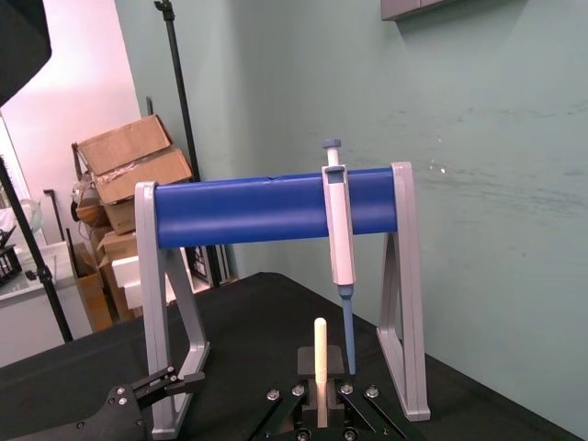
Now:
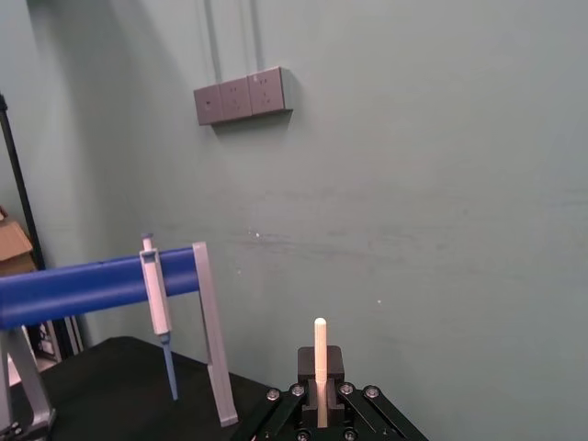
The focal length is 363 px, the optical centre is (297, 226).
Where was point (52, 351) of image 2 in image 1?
[205, 272]
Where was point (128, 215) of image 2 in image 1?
[281, 143]
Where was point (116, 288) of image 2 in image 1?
[287, 214]
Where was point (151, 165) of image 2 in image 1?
[311, 84]
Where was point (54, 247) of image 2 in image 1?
[209, 175]
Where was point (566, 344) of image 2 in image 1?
out of view
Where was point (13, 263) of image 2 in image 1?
hidden
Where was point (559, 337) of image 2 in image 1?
out of view
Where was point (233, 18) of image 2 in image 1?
out of view
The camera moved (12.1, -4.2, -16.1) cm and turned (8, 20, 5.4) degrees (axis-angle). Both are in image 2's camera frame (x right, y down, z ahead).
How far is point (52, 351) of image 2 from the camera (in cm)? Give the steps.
In image 1: (205, 272)
Lens distortion: small
Corrected for the turn = (205, 272) rotated by (-8, -20, -5.4) degrees = (53, 355)
Parallax in y = 355 - 351 = 4 px, too small to triangulate
Depth by eye ≈ 149.2 cm
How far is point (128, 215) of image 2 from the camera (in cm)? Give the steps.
In image 1: (281, 143)
Lens distortion: small
Corrected for the turn = (281, 143) rotated by (-8, -20, -5.4) degrees = (142, 199)
Parallax in y = 199 - 215 = -16 px
Pixels from centre = 199 - 226 = -27 px
Depth = (focal length × move down - pixels from centre × move ahead) / parallax = (363 × (-4.2) - (-27) × (-16.1)) / (-16) = (-1524.6 - 434.7) / (-16) = -1959.3 / (-16) = 122.5 cm
